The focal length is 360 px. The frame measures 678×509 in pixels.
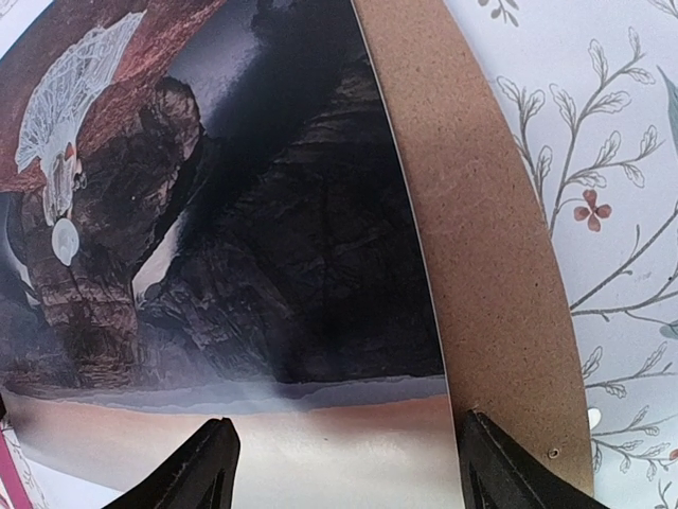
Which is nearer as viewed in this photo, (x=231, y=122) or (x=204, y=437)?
(x=204, y=437)

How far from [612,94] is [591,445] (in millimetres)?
113

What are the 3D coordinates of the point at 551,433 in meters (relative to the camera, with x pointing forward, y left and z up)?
(0.091, -0.066, -0.057)

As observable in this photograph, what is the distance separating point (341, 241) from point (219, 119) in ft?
0.20

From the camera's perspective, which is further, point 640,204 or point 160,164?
point 160,164

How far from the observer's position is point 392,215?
0.331 feet

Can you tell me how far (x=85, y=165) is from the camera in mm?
131

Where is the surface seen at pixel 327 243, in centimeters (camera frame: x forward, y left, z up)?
(10.5, 0.4, 0.3)

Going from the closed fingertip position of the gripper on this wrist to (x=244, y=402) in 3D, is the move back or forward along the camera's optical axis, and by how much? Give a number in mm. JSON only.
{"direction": "forward", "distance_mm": 21}

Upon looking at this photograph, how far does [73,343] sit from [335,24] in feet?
0.58

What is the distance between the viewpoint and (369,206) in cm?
10.2

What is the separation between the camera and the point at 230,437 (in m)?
0.09

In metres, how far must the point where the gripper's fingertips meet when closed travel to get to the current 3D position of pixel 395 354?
0.03

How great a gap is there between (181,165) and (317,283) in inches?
2.53

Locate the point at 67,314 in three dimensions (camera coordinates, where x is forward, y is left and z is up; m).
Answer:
(0.138, 0.132, -0.030)

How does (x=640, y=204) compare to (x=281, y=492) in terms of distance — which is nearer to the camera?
(x=640, y=204)

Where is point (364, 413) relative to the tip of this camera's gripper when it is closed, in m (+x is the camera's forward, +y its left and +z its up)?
(0.012, -0.006, 0.003)

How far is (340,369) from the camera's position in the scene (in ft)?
0.35

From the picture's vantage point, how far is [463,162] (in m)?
0.10

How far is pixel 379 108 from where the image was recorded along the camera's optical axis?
0.10 m

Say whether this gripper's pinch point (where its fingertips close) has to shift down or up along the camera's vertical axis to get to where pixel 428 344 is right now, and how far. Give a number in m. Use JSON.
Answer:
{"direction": "up", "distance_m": 0.026}

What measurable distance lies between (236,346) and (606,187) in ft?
0.42

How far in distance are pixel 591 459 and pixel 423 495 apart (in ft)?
0.19

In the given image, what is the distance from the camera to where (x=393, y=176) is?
0.329 feet

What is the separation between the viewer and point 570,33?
0.09 metres
